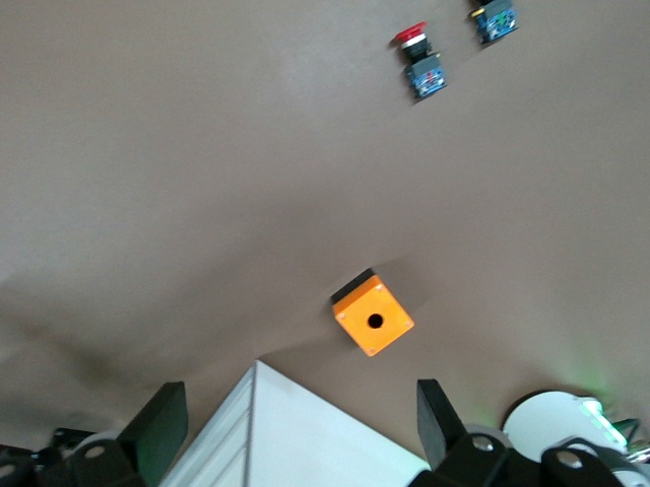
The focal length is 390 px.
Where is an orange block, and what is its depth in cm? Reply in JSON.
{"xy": [369, 311], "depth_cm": 49.4}
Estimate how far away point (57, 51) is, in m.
0.43
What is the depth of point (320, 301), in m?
0.55
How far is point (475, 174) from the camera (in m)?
0.52
